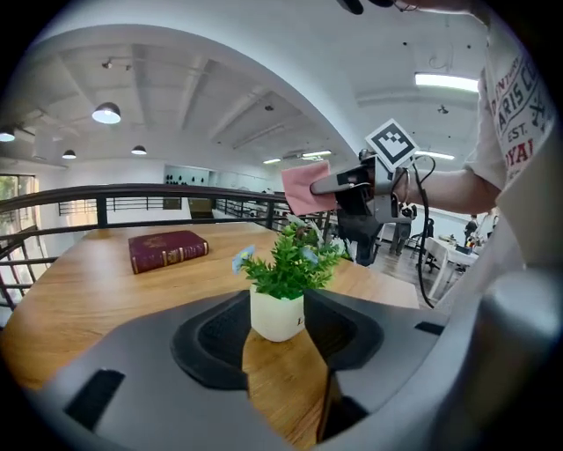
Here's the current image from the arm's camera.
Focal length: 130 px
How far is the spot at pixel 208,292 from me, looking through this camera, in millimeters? 237
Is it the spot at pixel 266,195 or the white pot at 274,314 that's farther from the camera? spot at pixel 266,195
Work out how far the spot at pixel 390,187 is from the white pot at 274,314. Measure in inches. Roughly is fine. 9
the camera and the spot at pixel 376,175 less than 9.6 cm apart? no
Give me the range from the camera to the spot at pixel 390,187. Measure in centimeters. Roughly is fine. 16
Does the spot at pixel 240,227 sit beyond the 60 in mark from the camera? no
